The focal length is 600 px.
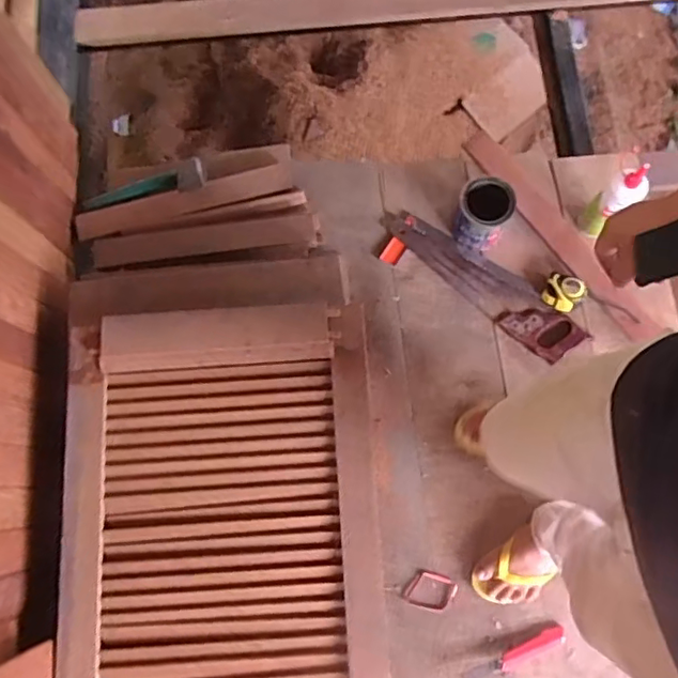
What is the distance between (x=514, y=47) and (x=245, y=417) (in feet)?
6.580

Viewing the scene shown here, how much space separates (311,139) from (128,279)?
1.150m

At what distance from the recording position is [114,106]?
2.084 m

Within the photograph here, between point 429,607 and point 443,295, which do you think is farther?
point 443,295

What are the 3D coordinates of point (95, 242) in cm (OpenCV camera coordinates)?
(-51.5, -20.5, 127.9)

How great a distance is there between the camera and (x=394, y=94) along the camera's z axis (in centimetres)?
223.4

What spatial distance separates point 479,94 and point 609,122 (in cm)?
51.7

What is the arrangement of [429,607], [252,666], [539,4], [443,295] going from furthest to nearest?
[539,4]
[443,295]
[429,607]
[252,666]

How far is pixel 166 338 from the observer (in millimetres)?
1004

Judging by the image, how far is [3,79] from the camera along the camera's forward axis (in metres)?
1.047

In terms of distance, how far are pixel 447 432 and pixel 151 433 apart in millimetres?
564

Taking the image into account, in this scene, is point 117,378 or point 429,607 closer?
point 117,378

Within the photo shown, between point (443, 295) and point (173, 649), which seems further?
point (443, 295)

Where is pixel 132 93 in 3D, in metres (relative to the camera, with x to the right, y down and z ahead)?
(-0.716, -0.849, 2.091)

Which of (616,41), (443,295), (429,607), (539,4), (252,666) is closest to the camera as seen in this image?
(252,666)

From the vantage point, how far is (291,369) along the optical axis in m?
1.025

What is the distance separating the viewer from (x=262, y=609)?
37.39 inches

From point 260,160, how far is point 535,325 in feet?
2.230

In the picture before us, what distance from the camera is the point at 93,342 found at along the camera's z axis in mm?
1033

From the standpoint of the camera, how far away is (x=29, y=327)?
106.4 centimetres

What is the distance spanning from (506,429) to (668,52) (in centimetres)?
237.0

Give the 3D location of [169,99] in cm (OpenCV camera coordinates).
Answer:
(-59.9, -84.5, 213.7)

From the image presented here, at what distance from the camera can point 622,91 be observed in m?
2.355
